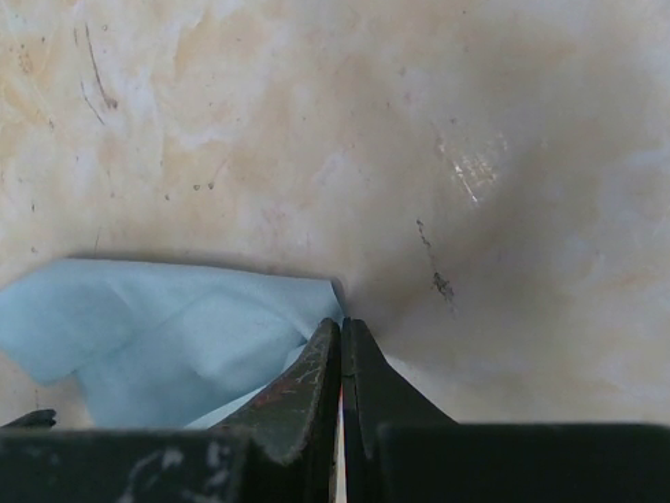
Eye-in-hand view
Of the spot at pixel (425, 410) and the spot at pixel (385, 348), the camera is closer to the spot at pixel (425, 410).
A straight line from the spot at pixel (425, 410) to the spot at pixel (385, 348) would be 7 cm long.
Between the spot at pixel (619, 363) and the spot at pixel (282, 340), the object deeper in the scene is the spot at pixel (282, 340).
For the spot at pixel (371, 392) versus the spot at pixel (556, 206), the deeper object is the spot at pixel (556, 206).
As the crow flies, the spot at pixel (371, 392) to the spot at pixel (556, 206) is 6 cm.
